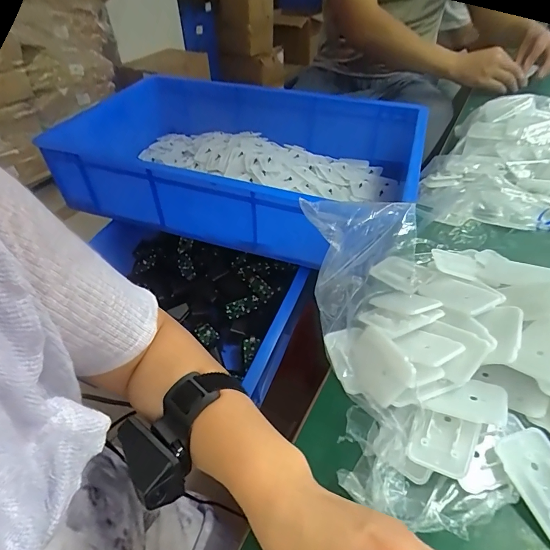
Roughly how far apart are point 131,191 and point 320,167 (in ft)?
1.169

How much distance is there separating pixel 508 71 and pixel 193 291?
0.679 meters

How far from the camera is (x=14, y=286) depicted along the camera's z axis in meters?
0.195

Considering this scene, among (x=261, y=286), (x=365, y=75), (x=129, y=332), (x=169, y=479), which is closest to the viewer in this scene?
(x=169, y=479)

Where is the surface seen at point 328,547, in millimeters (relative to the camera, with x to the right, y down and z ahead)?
(27, 138, 188)

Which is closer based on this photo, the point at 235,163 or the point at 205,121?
the point at 235,163

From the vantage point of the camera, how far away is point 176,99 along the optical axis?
855mm

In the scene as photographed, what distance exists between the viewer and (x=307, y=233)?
22.06 inches

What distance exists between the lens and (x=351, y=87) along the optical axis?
90.0 cm

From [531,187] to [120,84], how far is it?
1.916 m

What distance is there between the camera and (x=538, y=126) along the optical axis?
0.475 metres

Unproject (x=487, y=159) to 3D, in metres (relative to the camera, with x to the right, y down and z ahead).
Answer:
(0.285, -0.156, 0.499)

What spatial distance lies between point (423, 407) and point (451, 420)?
0.021 m

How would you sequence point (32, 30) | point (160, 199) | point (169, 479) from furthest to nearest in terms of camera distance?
1. point (32, 30)
2. point (160, 199)
3. point (169, 479)

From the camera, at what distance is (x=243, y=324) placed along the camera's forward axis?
66.1 centimetres

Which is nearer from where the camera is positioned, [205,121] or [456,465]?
[456,465]

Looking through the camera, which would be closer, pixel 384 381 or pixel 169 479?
pixel 169 479

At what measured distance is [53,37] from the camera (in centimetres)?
138.2

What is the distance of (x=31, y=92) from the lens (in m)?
1.424

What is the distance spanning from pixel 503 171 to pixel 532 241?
0.392 ft

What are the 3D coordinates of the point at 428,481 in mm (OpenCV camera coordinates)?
(110, 149, 268)

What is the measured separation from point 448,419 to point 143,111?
85.0 cm

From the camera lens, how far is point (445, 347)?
1.006 ft
